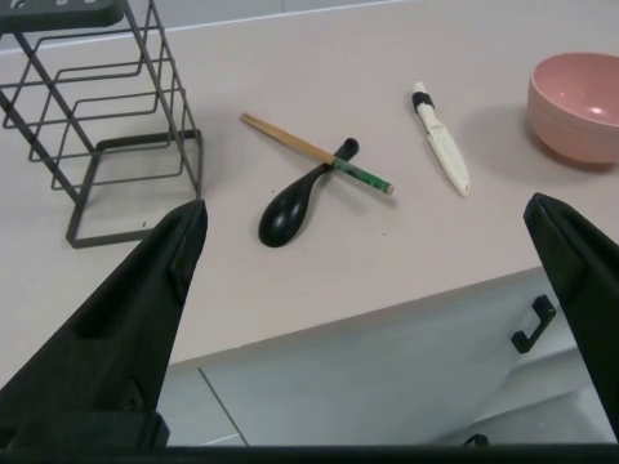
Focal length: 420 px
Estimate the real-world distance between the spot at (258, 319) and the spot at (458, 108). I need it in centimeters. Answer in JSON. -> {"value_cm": 36.4}
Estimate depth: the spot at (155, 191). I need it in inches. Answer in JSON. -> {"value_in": 17.0}
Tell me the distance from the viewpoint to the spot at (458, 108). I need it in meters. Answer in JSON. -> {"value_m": 0.510}
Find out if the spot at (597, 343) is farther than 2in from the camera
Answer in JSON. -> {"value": true}
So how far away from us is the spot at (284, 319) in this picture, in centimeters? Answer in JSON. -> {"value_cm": 32.3}
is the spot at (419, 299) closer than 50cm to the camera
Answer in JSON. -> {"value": true}
